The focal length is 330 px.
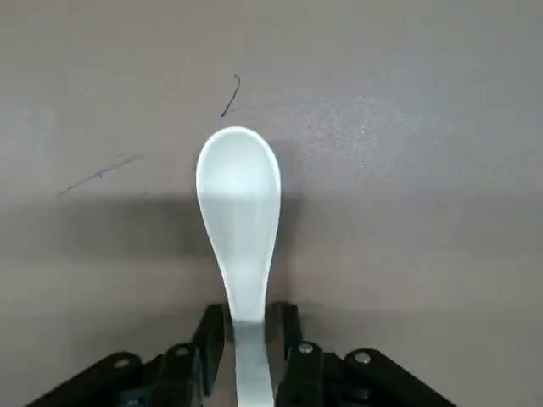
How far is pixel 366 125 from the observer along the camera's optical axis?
0.15 m

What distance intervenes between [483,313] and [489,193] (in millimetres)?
57

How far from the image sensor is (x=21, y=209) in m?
0.15

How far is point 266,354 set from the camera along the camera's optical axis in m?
0.15

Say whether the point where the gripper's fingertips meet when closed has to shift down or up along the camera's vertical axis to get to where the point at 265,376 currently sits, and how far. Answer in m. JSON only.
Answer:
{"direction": "down", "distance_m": 0.021}

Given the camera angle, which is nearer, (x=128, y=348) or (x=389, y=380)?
(x=389, y=380)

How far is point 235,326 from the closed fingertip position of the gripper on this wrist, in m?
0.02

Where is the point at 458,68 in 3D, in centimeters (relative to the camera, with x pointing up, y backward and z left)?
(6.2, -14.8, -8.4)

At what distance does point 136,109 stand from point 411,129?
4.99 inches

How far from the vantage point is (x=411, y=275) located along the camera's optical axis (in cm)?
15.4

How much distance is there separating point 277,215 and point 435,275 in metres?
0.08

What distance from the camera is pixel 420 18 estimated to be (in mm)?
146

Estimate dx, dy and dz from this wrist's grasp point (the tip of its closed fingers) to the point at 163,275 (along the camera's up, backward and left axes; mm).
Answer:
(21, 0, 43)

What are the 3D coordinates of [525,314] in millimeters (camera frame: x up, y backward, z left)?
(-52, -155, -120)

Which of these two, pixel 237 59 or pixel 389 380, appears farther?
pixel 237 59

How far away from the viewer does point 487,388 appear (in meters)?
0.16

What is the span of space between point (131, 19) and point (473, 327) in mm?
215

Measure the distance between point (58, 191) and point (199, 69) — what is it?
87 millimetres

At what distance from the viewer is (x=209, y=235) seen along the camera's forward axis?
14.0cm

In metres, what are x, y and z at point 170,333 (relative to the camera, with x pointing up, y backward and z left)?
(-0.062, -0.158, 0.049)

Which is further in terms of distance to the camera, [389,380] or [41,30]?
[41,30]

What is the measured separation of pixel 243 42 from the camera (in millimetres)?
148

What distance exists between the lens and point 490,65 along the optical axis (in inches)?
5.80

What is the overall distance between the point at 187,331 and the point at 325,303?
0.07 meters

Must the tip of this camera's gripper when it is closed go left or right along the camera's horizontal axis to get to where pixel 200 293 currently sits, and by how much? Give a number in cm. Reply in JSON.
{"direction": "left", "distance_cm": 2.6}
